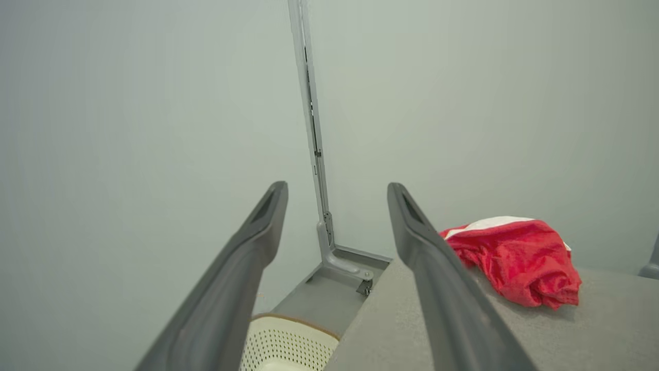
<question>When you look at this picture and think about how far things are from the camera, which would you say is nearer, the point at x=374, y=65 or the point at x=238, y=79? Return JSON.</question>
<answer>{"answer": "point at x=238, y=79"}</answer>
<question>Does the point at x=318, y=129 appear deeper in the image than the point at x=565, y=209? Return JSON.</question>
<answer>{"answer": true}</answer>
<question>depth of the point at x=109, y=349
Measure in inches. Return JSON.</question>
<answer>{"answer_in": 17.5}</answer>
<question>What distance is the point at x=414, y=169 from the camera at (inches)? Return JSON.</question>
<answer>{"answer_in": 32.0}</answer>
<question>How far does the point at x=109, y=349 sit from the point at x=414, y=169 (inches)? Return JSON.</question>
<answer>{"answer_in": 33.8}</answer>
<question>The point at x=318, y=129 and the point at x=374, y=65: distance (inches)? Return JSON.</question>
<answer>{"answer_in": 12.0}</answer>
